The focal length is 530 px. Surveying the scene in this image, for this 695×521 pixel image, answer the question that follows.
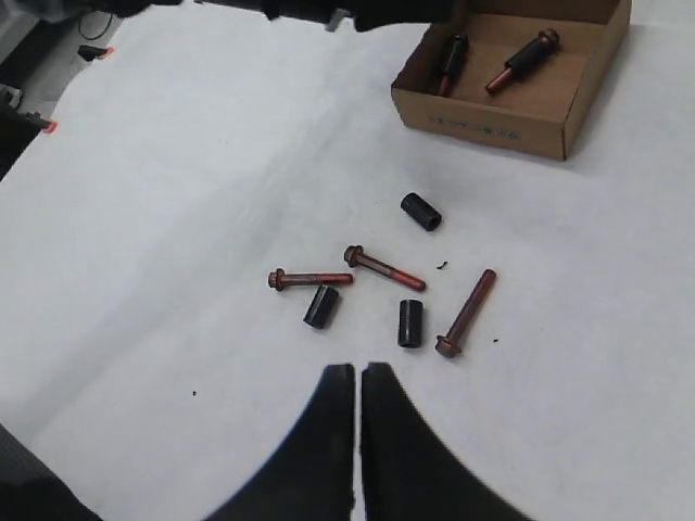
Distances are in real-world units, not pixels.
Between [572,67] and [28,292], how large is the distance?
1.932 feet

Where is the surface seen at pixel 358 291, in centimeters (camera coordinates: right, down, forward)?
(0.1, 4.5, 44.2)

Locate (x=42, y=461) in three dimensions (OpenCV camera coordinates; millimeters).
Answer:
(-281, 201, 479)

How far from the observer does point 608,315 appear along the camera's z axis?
367 mm

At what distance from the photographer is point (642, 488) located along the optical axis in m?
0.319

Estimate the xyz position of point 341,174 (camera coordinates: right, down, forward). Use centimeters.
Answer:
(-1.5, -6.0, 50.0)

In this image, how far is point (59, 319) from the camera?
1.793 ft

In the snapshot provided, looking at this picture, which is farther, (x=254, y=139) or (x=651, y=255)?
(x=254, y=139)

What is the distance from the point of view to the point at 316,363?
0.427m

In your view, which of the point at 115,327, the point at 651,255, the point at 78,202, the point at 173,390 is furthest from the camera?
the point at 78,202

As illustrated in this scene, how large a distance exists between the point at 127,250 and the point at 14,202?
0.216 metres

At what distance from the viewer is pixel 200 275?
507 mm

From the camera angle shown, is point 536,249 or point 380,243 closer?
point 536,249

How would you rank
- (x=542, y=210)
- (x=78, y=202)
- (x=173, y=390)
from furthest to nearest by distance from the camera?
1. (x=78, y=202)
2. (x=173, y=390)
3. (x=542, y=210)

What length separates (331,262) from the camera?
463 millimetres

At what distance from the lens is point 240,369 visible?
44.9cm

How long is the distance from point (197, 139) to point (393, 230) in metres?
0.270

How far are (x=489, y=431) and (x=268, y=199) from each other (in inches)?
11.39

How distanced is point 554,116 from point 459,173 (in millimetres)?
88

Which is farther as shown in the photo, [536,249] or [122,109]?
[122,109]

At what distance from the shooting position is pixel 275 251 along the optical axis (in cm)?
48.9

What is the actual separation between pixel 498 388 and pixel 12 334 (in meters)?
0.497

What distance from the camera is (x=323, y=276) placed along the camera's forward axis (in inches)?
17.66
